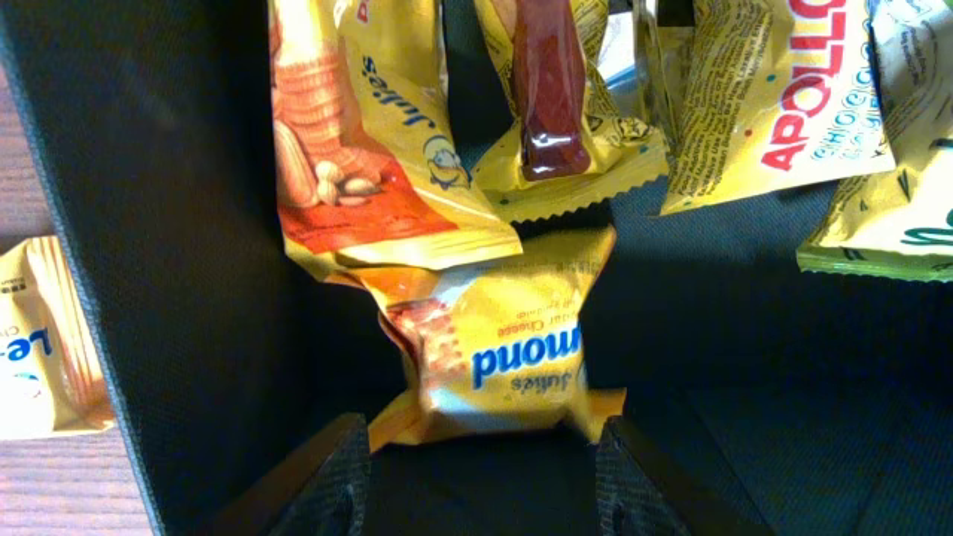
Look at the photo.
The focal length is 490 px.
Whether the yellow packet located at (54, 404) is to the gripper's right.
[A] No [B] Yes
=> A
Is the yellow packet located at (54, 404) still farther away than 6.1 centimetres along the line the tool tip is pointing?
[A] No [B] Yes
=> A
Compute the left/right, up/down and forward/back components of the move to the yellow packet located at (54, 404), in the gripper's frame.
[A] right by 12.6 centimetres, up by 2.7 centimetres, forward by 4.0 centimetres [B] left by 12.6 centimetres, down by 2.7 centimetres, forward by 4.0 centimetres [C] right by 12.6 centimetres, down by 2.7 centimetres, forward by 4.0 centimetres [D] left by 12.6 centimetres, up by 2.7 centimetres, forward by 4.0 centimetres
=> B
